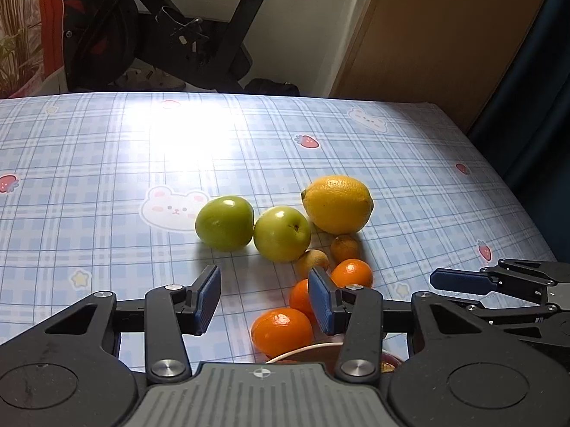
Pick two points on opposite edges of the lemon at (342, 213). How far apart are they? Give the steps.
Real span ≈ 5.8 cm
Edges: (326, 176), (353, 235)
Span in the image = sqrt((353 - 326)^2 + (235 - 176)^2) = 65 px
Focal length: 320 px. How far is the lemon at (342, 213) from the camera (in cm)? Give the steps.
Depth = focal length * real span / span in the image = 320 * 5.8 / 65 = 28.6 cm
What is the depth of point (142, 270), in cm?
23.8
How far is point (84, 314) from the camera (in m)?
0.08
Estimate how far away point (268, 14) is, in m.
1.05
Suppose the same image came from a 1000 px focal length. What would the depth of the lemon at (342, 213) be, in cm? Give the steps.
Depth = focal length * real span / span in the image = 1000 * 5.8 / 65 = 89.2 cm
